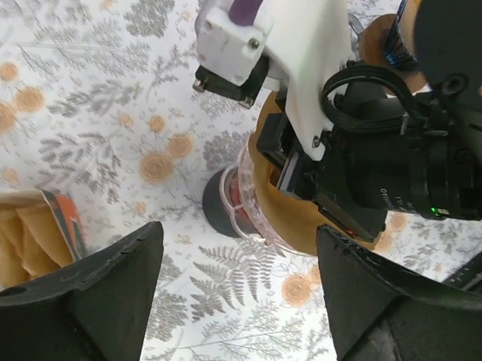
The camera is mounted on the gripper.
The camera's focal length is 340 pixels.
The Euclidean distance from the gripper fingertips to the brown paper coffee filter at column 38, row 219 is 199 mm.
